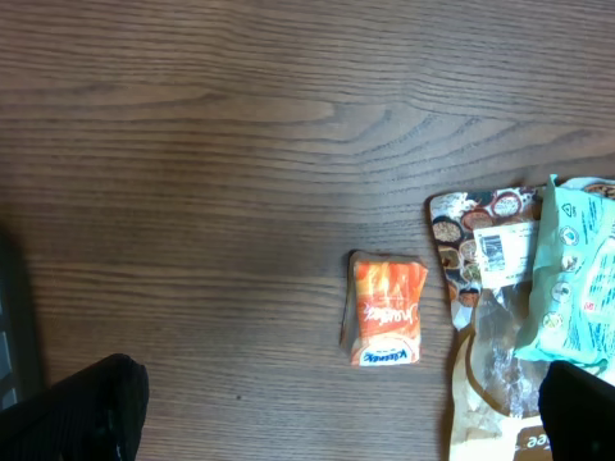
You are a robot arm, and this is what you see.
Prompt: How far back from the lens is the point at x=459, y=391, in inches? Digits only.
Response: 11.6

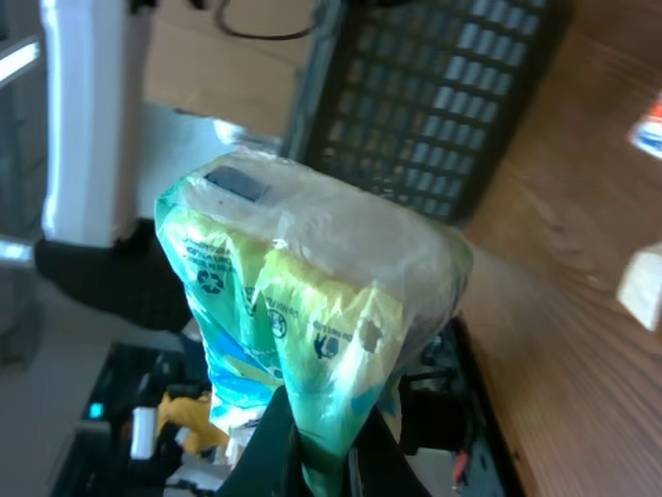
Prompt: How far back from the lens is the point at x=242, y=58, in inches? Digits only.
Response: 29.8

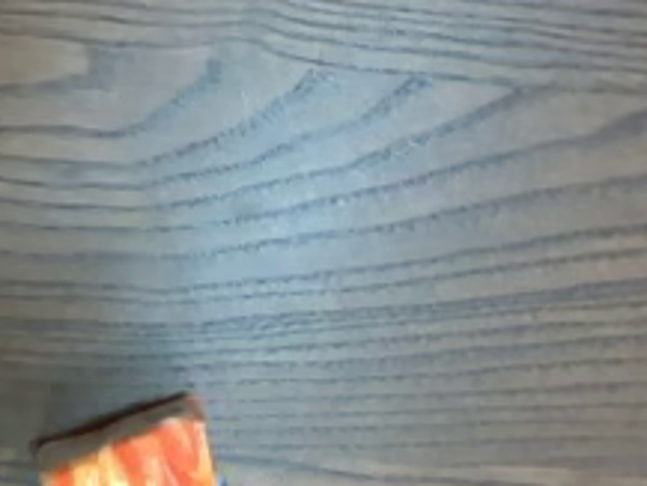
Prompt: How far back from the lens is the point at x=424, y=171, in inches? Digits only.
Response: 12.5

